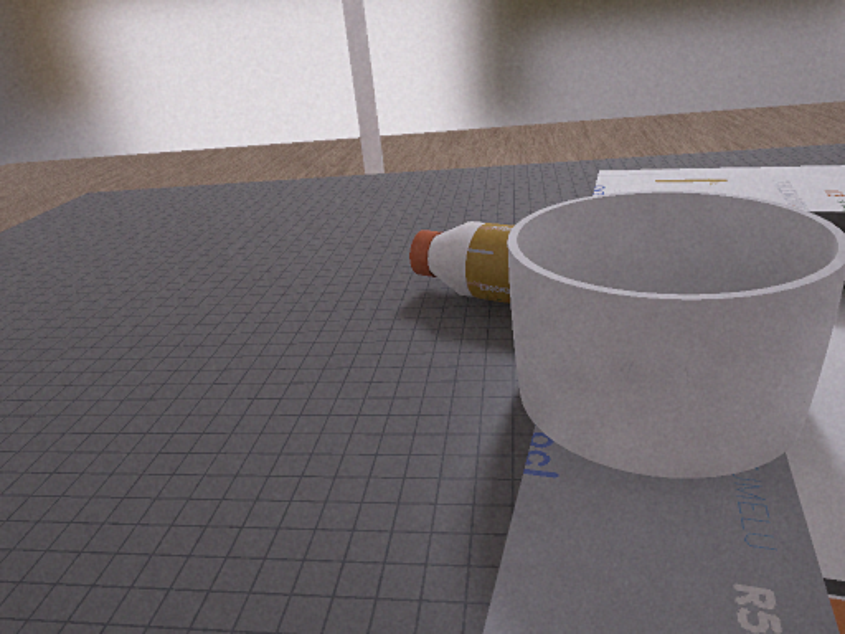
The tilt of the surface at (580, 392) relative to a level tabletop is 87 deg.
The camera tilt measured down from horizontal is 26 deg.
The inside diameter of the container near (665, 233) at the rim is 12.2 cm.
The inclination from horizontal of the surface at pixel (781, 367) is 88 deg.
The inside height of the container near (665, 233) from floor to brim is 6.9 cm.
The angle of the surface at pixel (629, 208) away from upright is 0 deg.
